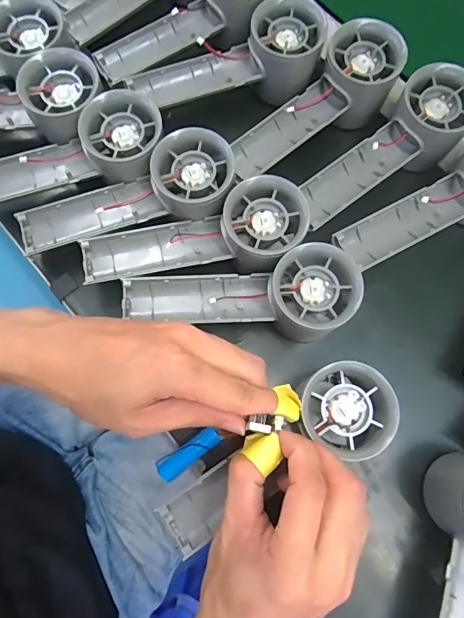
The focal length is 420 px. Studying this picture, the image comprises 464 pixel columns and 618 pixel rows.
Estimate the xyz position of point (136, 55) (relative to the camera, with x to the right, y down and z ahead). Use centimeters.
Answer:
(-7.8, -20.8, 34.3)

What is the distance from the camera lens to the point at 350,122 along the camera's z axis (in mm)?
343

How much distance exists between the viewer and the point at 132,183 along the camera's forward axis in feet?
1.021

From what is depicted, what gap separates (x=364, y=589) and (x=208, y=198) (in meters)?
0.281

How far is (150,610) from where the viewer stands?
442 mm

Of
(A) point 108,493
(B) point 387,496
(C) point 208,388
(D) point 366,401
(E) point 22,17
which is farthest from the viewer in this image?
(A) point 108,493

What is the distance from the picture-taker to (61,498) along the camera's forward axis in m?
0.386

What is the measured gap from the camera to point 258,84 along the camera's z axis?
343 millimetres

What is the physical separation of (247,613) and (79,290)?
23.6cm

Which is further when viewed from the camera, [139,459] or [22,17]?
[139,459]

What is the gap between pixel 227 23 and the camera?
33.8 cm

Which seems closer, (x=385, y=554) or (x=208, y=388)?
(x=208, y=388)

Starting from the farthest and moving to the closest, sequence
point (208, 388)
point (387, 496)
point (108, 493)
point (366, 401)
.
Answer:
point (108, 493) → point (387, 496) → point (366, 401) → point (208, 388)

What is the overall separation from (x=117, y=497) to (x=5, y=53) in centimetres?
40.3

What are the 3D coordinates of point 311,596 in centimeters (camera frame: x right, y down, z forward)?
(3.7, 13.5, 19.6)

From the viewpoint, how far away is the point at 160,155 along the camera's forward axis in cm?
29.3

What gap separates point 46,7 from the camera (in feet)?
1.044

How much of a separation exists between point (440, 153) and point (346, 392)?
8.02 inches

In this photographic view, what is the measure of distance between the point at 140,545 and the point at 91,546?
0.171 feet

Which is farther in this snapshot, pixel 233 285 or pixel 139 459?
pixel 139 459

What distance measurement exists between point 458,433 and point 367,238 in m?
0.156

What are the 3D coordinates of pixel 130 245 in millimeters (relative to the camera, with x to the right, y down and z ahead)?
(-74, -46, 305)

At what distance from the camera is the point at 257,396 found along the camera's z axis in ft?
0.764
